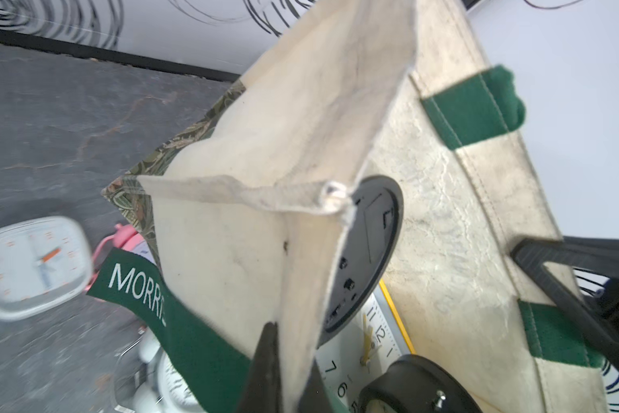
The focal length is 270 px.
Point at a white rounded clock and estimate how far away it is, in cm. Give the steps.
Position in the image: (31, 262)
Edge pixels: (18, 223), (40, 312)
Span in the image = √((40 - 18)² + (312 - 223)²) = 92 px
True span ≈ 9.3 cm
Depth = focal length × true span / span in the image = 270 × 9.3 / 92 = 27.3 cm
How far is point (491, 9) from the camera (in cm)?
56.5
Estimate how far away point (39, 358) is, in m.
0.297
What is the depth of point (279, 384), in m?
0.069
